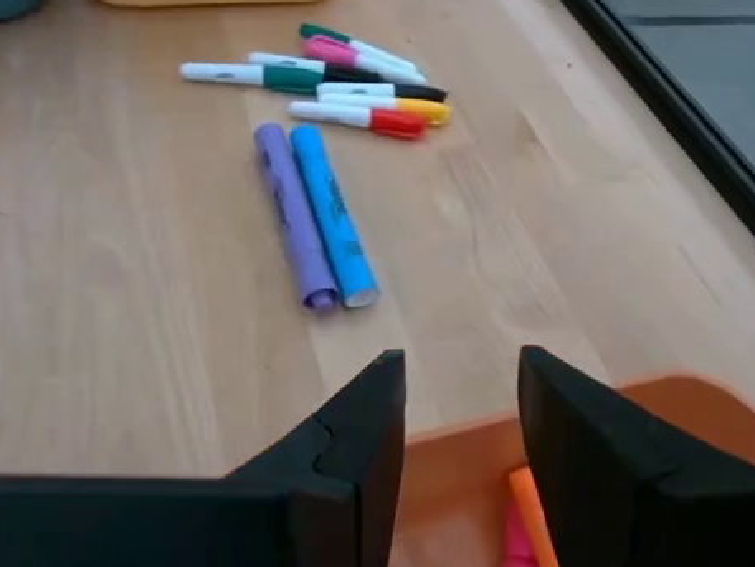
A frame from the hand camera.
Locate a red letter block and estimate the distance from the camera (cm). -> Not found.
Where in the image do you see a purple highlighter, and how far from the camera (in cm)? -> <293, 217>, 27.4cm
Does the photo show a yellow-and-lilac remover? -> No.
